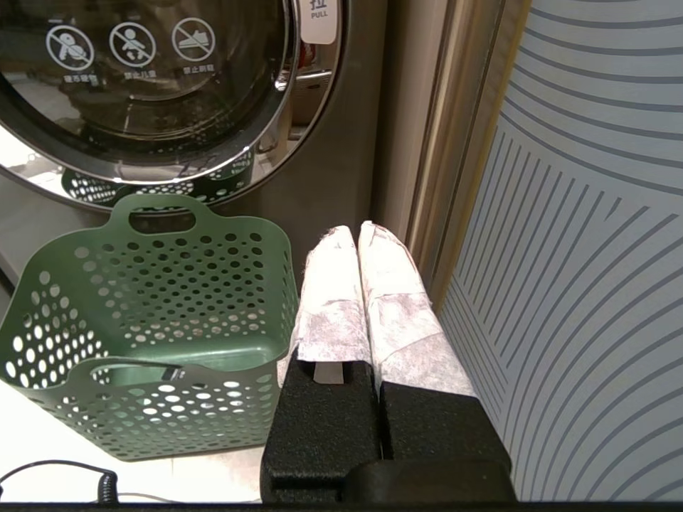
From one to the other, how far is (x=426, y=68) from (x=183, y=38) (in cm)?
32.9

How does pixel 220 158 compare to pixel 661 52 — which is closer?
pixel 661 52

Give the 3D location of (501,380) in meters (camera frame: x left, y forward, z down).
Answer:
(-0.140, 0.410, 0.110)

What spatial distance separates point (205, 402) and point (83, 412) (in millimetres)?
148

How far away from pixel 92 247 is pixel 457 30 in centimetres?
60.8

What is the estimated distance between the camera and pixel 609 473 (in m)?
0.29

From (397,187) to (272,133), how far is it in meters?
0.27

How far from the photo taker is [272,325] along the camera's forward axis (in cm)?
85.0

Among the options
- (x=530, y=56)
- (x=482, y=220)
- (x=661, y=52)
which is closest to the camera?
(x=661, y=52)

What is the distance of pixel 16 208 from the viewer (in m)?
0.67

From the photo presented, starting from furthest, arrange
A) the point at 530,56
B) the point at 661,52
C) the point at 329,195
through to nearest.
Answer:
1. the point at 329,195
2. the point at 530,56
3. the point at 661,52

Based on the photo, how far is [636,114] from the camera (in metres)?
0.23

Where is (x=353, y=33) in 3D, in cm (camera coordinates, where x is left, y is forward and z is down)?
(-1.6, 61.8, -29.9)

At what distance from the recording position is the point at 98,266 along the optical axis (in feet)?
2.35

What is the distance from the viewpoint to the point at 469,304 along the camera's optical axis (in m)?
0.45

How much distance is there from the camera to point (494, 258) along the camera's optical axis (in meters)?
0.39

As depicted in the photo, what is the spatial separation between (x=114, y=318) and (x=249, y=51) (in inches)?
19.97

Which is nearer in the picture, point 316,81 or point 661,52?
point 661,52

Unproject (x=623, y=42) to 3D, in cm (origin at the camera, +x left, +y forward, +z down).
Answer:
(-13.6, 22.8, -10.4)

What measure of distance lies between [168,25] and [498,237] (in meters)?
0.46

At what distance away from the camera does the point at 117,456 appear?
0.70m

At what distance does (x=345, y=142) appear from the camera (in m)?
0.74

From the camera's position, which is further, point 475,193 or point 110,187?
point 110,187
